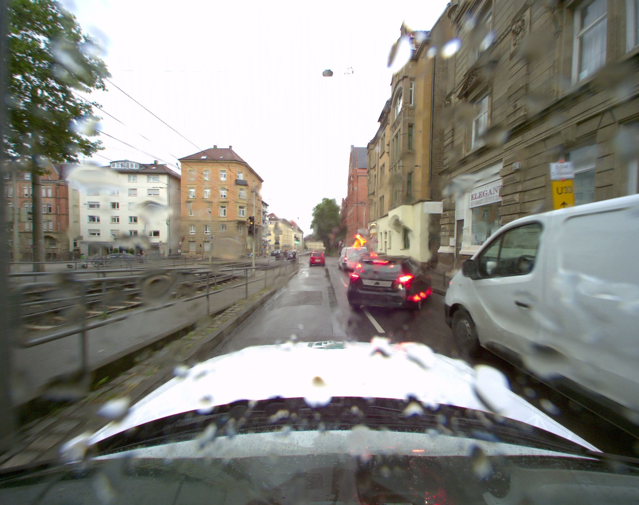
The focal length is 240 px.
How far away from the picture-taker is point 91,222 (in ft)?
159

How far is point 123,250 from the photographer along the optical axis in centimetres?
4884

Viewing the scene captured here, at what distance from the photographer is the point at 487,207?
36.5ft

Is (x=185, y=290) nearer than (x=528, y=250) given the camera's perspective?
No

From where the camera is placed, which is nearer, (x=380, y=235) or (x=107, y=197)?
(x=380, y=235)

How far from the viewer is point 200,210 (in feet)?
159

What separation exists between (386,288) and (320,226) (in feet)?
241

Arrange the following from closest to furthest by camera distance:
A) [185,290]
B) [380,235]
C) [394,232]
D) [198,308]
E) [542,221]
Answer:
1. [542,221]
2. [198,308]
3. [185,290]
4. [394,232]
5. [380,235]

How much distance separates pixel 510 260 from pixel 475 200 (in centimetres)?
926

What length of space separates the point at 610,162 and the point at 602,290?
6.38 m

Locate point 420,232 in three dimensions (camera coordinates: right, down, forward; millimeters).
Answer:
(6486, -1221, 16132)

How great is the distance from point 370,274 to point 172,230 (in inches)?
2203

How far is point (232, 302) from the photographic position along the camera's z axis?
6006mm

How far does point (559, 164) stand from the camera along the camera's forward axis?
450cm

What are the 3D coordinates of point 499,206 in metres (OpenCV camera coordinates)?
(6.42, -1.60, 8.74)

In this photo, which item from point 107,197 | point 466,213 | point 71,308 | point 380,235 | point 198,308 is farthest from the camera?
point 107,197

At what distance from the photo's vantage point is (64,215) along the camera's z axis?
159 feet

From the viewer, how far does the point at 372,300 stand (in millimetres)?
5657

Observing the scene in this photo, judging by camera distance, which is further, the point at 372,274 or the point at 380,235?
the point at 380,235

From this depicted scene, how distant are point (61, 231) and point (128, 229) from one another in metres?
13.5

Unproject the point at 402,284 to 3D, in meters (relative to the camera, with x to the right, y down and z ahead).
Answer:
(1.81, 0.75, 5.48)

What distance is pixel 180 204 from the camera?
48.3 metres

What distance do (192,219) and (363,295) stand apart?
5125 centimetres
